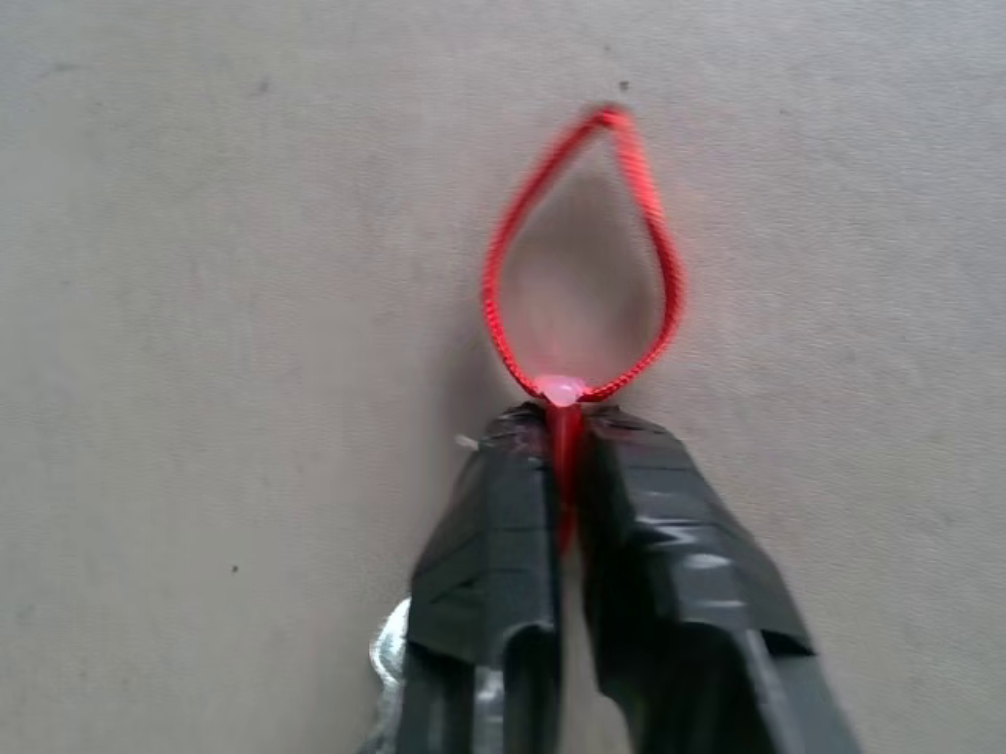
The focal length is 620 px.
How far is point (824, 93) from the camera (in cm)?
10.4
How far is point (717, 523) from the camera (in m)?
0.066
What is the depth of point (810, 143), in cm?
10.3
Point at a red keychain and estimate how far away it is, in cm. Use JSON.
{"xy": [563, 391], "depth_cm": 9.5}
